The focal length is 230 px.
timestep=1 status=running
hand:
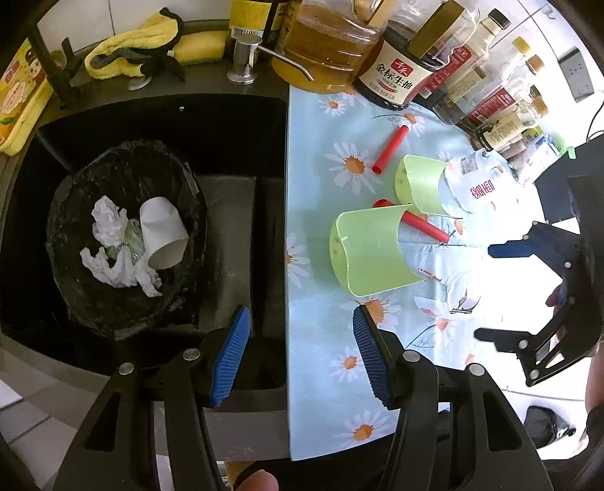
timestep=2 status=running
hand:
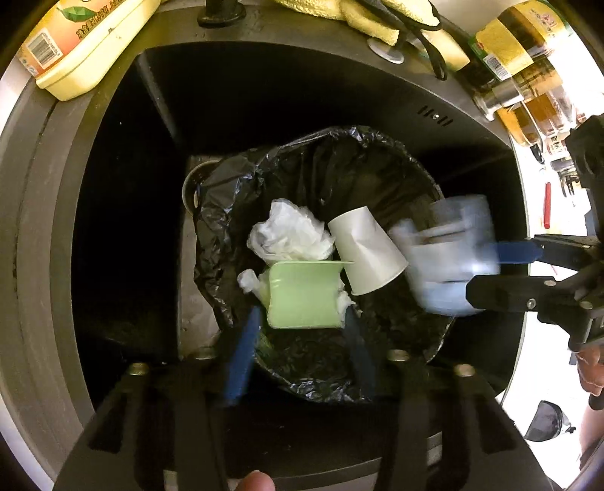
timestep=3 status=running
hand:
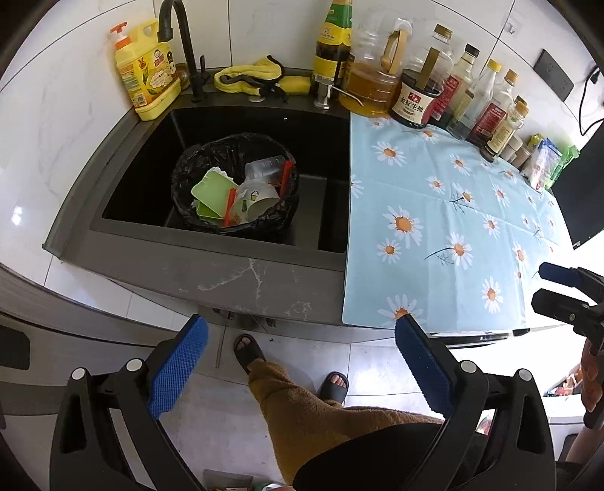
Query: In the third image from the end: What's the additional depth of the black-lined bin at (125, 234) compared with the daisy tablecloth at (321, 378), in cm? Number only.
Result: 9.7
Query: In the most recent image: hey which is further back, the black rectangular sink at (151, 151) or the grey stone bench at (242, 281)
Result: black rectangular sink
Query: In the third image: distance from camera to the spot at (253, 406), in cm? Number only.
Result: 90.1
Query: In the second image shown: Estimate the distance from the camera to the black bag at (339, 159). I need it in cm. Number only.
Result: 21.2
